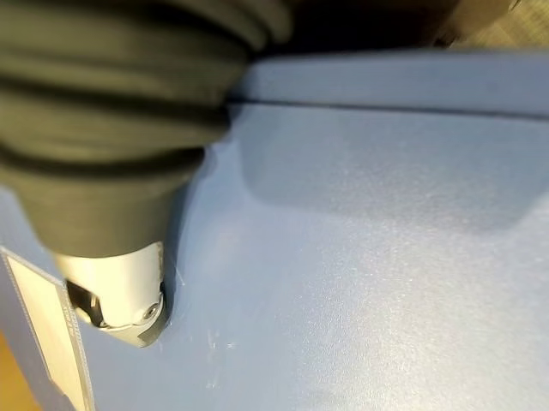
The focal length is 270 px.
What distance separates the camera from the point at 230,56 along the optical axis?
0.070m

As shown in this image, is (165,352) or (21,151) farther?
(165,352)

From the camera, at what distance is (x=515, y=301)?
6.1 centimetres

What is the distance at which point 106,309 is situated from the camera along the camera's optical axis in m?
0.113

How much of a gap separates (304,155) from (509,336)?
0.222 ft

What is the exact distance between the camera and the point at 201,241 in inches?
4.39

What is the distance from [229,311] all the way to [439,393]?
75 millimetres

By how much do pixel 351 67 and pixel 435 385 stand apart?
0.091 metres

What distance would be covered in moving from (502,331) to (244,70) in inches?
3.72

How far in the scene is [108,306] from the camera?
112 millimetres

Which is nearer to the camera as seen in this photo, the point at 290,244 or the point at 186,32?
the point at 186,32

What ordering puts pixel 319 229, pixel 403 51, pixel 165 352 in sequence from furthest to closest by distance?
pixel 165 352
pixel 319 229
pixel 403 51

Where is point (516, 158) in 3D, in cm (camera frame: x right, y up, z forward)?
(5.3, 1.2, 5.5)

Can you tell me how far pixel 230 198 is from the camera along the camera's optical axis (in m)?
0.097

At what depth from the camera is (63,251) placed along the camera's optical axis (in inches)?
3.77

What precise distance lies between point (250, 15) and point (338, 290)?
0.257ft

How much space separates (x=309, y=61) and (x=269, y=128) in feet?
0.066

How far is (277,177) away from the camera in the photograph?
0.085 meters

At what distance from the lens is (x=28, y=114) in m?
0.062

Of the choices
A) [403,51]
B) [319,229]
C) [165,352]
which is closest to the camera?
[403,51]

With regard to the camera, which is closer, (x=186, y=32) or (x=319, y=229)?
(x=186, y=32)

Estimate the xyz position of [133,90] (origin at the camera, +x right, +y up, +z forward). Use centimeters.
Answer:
(-3.0, 3.0, 6.4)

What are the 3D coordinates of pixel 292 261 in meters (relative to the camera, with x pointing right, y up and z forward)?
(0.011, -0.014, 0.090)
